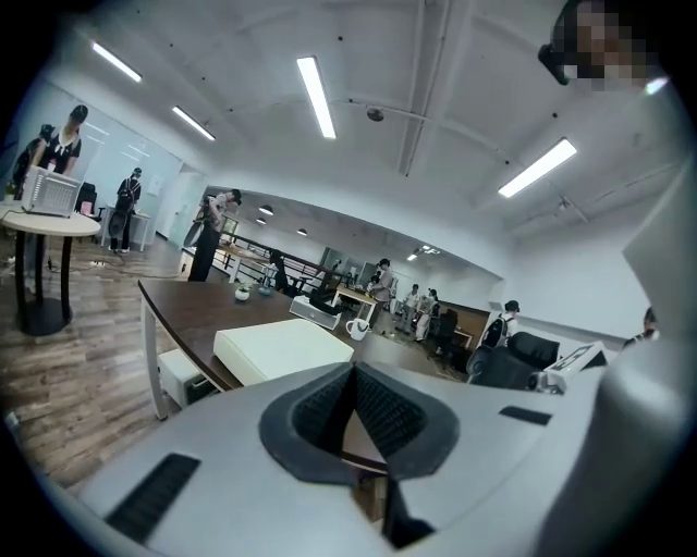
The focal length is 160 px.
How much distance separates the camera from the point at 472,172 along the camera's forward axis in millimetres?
2168

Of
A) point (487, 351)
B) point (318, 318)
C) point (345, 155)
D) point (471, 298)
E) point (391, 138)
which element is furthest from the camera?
point (471, 298)

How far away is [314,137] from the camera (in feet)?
9.165

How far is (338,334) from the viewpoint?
2.472 ft

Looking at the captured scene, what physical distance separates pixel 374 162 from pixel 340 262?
277.1 cm

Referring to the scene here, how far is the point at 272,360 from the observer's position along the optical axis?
0.297m

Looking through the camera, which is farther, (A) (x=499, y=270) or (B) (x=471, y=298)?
(B) (x=471, y=298)

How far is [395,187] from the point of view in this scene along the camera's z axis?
114.63 inches

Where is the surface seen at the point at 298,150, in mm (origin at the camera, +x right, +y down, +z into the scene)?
(-1198, -3003, 3126)

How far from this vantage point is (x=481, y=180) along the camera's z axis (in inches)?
86.47

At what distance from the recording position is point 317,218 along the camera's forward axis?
15.834ft

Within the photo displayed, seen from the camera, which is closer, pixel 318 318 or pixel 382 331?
pixel 318 318

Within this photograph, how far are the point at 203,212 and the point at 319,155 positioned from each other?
2636mm

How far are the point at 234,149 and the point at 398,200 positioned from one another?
4.803 m

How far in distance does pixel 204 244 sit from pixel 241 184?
253.3 cm

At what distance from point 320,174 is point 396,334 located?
13.760 ft

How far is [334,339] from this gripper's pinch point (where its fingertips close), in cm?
44.5

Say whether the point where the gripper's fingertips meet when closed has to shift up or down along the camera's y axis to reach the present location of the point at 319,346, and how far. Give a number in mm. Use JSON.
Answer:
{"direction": "down", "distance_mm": 138}

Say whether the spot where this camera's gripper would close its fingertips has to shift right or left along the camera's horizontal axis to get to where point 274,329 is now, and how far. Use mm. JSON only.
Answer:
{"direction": "left", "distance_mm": 221}

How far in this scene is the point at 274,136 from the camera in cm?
295.8

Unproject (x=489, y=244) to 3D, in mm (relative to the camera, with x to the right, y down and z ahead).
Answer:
(2732, -704, 2626)

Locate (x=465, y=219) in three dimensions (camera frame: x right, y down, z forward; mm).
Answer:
(2241, -1189, 2713)

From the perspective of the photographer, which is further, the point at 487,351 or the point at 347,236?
the point at 347,236

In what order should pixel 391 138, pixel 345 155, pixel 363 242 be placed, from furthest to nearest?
pixel 363 242 → pixel 345 155 → pixel 391 138

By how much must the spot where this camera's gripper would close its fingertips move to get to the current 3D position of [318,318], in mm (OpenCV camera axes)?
(-164, 134, 669)

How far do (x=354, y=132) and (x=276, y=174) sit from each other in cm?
198.8

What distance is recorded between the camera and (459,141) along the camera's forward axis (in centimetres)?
176.7
